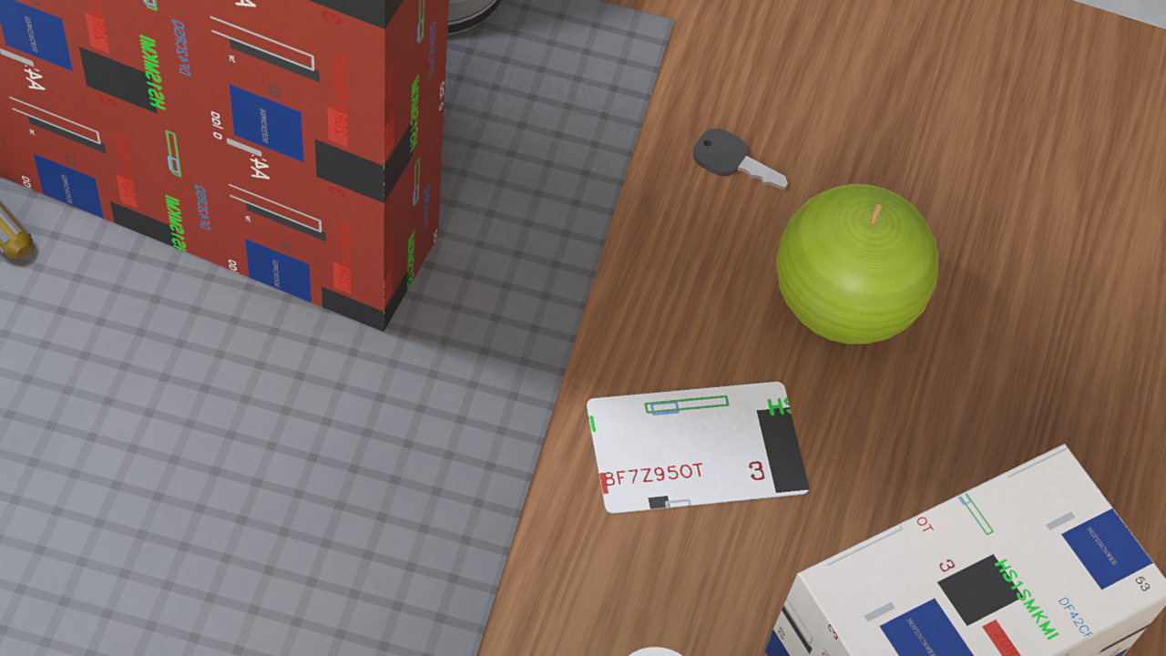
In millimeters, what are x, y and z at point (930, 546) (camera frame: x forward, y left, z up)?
(697, -128, -80)

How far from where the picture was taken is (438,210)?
81.9 centimetres

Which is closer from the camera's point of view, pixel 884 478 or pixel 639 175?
pixel 884 478

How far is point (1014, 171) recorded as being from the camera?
2.916 feet

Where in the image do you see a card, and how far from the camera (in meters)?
(696,447), 0.793 meters

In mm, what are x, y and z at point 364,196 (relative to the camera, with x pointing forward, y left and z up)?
(731, 84, 51)

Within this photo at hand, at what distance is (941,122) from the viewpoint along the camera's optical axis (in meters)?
0.901

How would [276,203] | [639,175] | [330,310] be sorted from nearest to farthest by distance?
[276,203] → [330,310] → [639,175]

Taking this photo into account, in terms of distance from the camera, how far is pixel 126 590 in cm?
73.5

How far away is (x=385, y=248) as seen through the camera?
0.758 metres

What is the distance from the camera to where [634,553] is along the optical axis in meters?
0.765

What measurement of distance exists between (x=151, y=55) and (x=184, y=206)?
3.69 inches

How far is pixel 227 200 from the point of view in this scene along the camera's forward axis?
774 millimetres

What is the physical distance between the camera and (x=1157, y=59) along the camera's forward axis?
3.067 feet

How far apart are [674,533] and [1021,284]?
207 mm

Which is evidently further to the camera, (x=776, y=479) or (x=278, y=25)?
(x=776, y=479)

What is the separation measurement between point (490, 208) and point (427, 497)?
147 millimetres

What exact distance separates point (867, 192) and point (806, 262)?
41 millimetres
